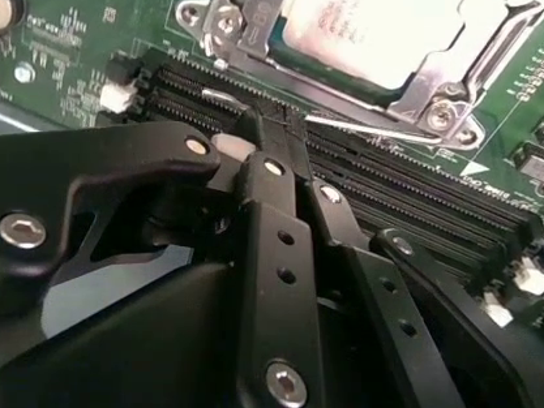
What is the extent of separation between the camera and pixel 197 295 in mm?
81

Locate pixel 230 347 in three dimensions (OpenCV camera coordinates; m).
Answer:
(-0.006, 0.019, 0.070)

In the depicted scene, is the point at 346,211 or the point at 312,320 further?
the point at 346,211

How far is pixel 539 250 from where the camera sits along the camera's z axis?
171mm

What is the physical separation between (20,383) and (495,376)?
8.0 centimetres

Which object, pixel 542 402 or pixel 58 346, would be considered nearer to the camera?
pixel 58 346

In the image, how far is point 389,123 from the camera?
0.165m

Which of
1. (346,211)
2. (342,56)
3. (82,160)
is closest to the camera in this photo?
(82,160)

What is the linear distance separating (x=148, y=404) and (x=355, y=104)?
0.396ft

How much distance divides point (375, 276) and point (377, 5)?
0.254ft

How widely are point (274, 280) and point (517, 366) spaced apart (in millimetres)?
49

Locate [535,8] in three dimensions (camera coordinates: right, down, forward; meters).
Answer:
(0.067, -0.050, 0.133)

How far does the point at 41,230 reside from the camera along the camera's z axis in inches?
2.71

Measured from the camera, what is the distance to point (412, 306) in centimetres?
9.5

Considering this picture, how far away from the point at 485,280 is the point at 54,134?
0.508 feet

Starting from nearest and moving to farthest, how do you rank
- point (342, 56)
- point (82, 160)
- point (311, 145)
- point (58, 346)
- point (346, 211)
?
1. point (58, 346)
2. point (82, 160)
3. point (346, 211)
4. point (342, 56)
5. point (311, 145)

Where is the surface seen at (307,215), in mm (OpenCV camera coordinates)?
(8, 3, 120)

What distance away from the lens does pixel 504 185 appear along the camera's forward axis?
174mm

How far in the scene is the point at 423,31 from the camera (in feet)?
0.458

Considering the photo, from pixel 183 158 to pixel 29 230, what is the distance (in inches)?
1.61

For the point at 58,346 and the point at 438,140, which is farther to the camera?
the point at 438,140

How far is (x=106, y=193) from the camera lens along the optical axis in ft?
0.290

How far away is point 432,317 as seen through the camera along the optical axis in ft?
0.358
